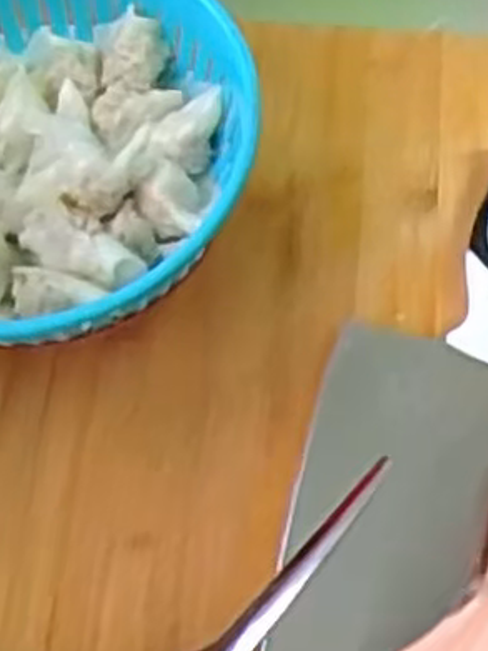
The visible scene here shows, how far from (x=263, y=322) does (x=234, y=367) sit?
27 millimetres

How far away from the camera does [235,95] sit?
527 millimetres

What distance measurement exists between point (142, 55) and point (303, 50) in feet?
0.340

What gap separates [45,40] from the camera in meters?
0.583

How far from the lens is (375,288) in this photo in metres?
0.546

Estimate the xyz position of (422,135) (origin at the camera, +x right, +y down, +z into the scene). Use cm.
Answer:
(9.9, -10.6, 59.6)

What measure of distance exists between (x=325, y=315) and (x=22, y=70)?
200 millimetres

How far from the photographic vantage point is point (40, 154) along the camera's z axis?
21.59 inches

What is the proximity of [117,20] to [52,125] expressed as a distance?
0.074 metres

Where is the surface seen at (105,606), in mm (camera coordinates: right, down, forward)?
(-58, 120, 501)

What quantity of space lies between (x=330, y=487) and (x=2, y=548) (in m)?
0.150

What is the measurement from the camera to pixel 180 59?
0.570 m

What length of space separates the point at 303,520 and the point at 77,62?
0.842 ft

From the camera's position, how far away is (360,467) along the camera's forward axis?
0.519 meters

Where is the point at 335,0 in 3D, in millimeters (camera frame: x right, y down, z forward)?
(78, -280, 916)

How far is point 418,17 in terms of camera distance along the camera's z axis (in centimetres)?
92.3

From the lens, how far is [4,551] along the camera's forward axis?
52.4 cm

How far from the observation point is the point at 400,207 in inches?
22.73
